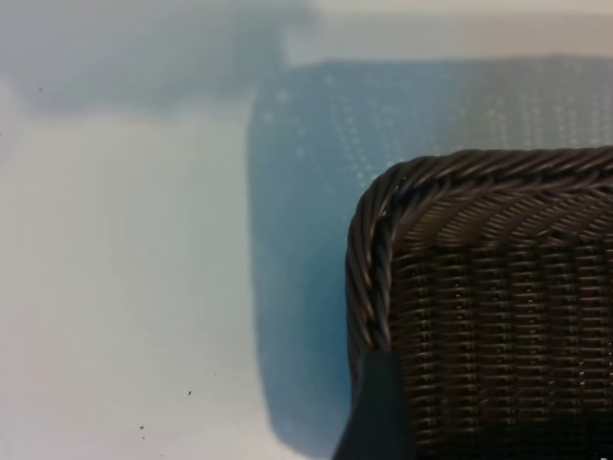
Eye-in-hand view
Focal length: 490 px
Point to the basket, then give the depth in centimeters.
(459,168), 17 cm

